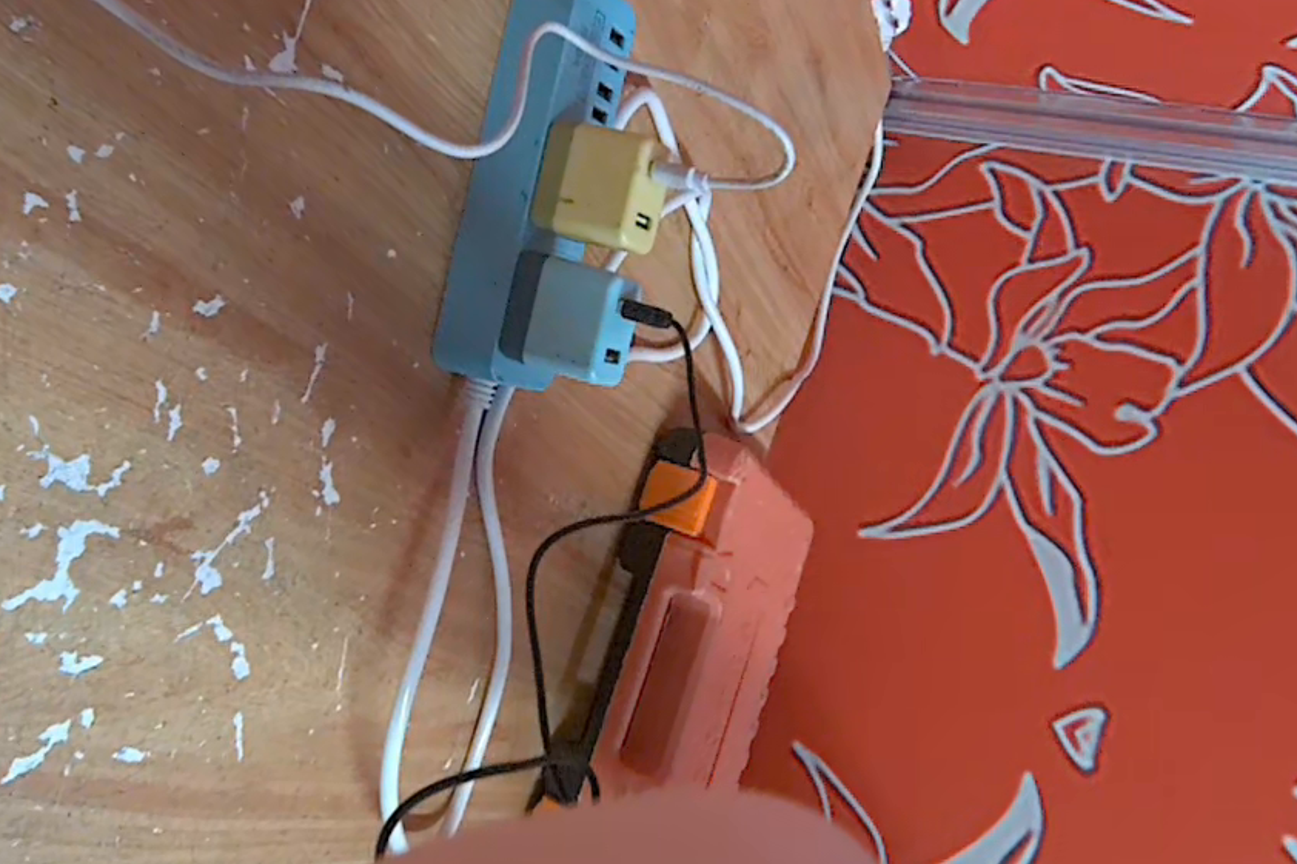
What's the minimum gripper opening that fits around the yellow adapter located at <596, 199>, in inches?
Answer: ~1.9 in.
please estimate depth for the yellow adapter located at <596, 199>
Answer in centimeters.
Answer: ~39.0 cm.
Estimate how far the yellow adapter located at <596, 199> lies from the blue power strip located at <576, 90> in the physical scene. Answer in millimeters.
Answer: ~54 mm.
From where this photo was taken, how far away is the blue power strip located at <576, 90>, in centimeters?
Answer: ~41.8 cm.
